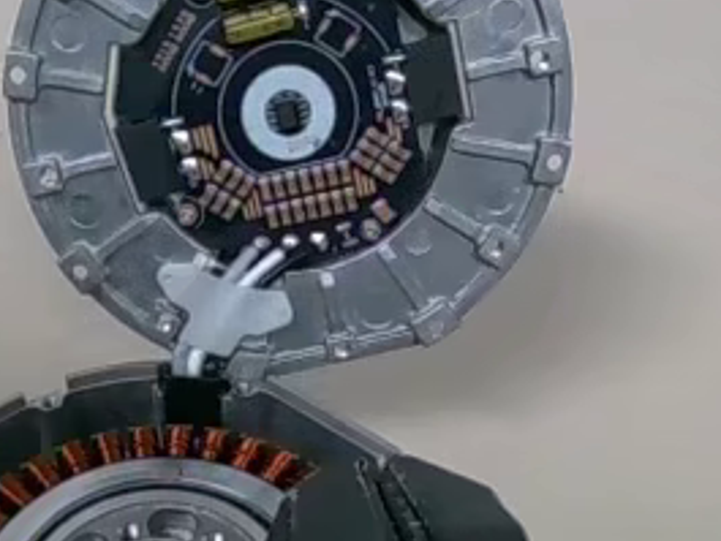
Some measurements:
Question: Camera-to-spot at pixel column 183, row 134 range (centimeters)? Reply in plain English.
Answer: It's roughly 17.7 centimeters from the lens.

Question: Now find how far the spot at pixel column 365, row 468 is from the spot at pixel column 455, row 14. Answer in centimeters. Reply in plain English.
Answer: roughly 10.5 centimeters

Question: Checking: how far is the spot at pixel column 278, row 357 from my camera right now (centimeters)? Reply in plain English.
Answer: 18.5 centimeters.

